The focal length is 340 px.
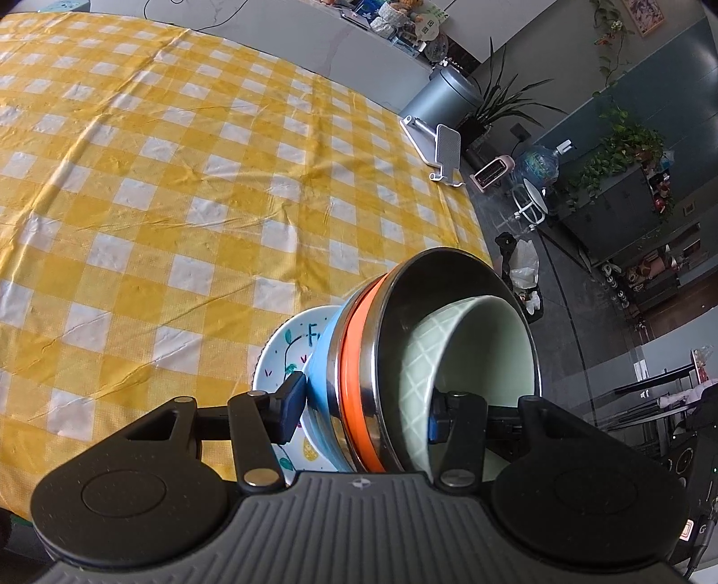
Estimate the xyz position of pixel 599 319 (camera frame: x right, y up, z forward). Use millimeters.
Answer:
(2060, -167, 2342)

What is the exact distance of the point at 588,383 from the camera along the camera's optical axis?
64.85 inches

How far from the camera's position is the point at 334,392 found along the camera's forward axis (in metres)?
0.112

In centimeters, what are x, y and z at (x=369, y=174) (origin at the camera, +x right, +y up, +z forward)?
(1.1, 15.1, 38.7)

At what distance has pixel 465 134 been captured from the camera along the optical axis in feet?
5.477

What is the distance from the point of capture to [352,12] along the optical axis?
1.134 m

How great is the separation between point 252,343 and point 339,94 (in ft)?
1.376

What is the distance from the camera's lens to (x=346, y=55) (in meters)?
1.212

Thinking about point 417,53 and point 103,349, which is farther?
point 417,53

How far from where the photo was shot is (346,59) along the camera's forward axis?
1226 mm

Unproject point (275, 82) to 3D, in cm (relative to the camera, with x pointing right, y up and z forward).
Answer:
(-11.4, 29.1, 37.1)

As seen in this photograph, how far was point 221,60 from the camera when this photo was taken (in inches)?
13.05

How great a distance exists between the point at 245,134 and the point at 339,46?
128.0 cm

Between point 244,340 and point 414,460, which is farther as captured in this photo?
point 244,340

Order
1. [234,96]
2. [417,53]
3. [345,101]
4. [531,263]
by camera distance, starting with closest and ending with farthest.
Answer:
[234,96], [345,101], [531,263], [417,53]

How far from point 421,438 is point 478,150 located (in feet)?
7.132

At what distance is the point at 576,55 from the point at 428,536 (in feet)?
7.683

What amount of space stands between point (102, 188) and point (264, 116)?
20.5 centimetres

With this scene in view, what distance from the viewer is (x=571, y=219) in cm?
227.8

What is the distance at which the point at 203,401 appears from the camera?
0.602 feet

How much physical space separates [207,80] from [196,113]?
0.076 metres

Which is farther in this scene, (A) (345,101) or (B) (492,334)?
(A) (345,101)

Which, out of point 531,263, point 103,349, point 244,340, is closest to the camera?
point 103,349
